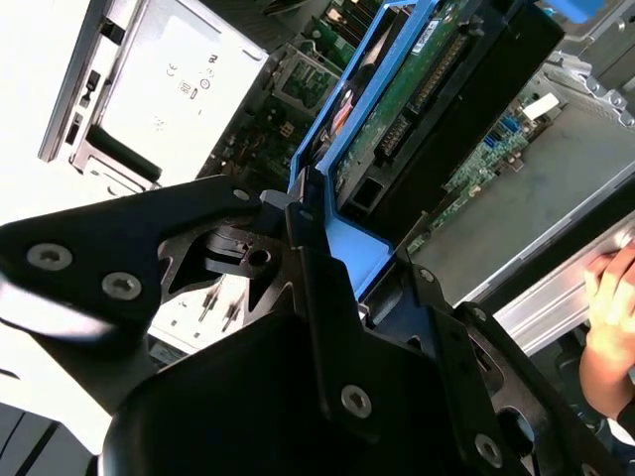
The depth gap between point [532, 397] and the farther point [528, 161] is twenty-nine centimetres.
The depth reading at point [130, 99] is twenty-seven centimetres.
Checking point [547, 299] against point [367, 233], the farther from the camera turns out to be point [547, 299].
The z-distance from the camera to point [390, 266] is fourteen centimetres.
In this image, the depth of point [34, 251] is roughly seven centimetres.
